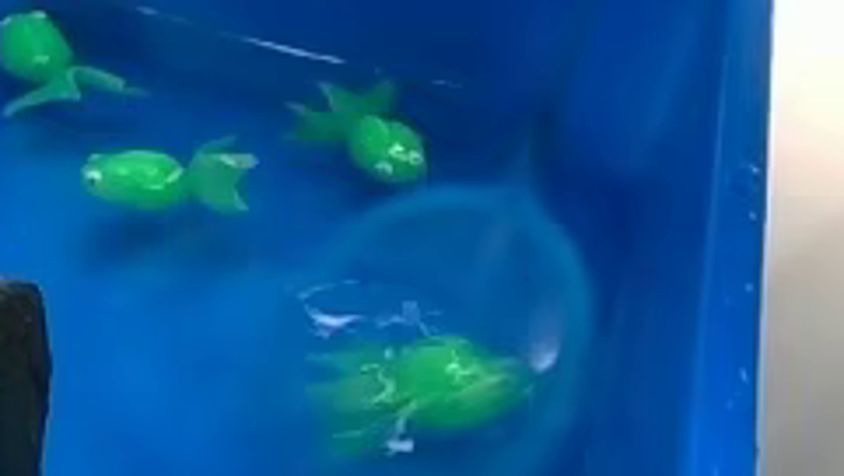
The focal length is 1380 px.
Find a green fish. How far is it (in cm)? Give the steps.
Position in the image: (351, 120)
Endpoints: (301, 138), (416, 131)
Apparent span = √((416 - 301)² + (138 - 131)²) = 115 px
Physical span ≈ 2.8 cm
Depth = focal length × physical span / apparent span = 1380 × 2.8 / 115 = 33.6 cm
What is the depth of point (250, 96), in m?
0.333
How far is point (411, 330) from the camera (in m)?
0.275
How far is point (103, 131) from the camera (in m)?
0.318
